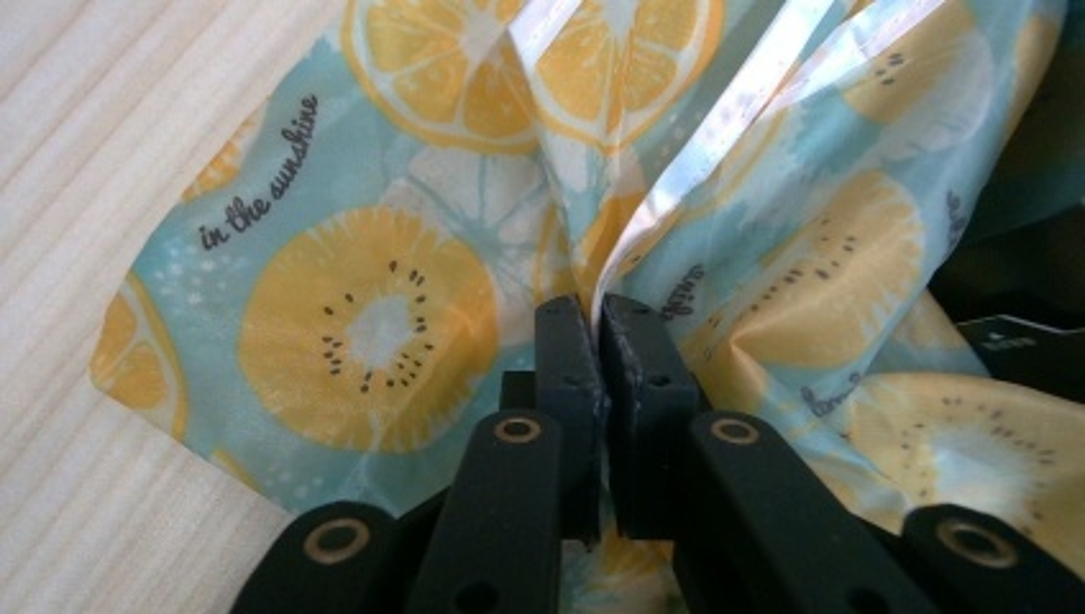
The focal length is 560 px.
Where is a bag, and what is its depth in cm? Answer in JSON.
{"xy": [372, 308], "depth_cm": 9.6}
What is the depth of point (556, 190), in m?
0.10
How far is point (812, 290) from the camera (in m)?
0.09
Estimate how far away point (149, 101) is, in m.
0.12
